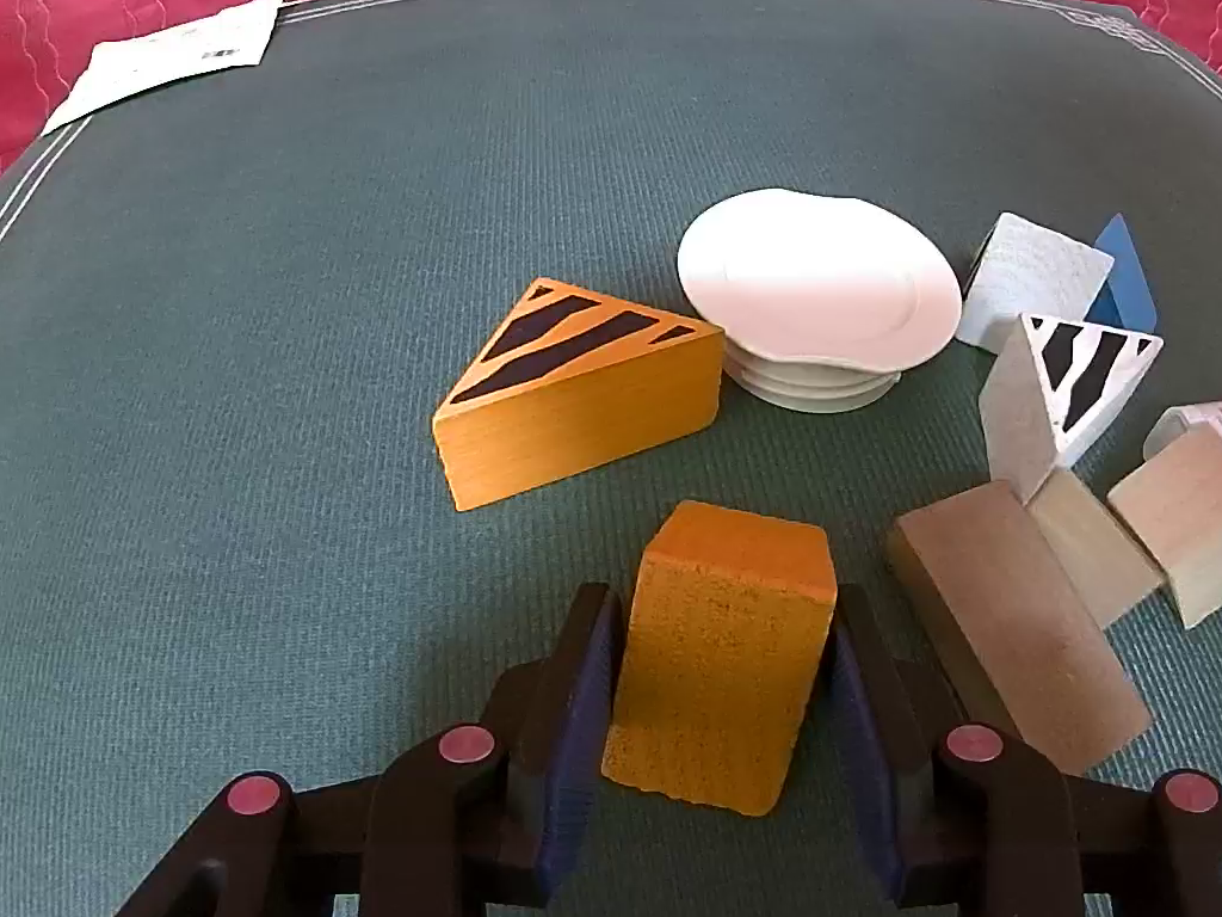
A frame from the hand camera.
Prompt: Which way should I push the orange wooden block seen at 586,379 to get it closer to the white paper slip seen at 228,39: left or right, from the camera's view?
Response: left

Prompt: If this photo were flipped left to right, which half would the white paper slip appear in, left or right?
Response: right

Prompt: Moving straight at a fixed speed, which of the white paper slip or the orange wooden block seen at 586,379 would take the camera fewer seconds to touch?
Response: the orange wooden block

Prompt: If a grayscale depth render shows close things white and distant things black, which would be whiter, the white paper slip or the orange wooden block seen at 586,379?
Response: the orange wooden block

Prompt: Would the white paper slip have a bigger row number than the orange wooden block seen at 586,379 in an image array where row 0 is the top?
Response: no

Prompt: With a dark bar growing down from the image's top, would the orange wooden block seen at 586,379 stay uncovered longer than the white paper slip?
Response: yes

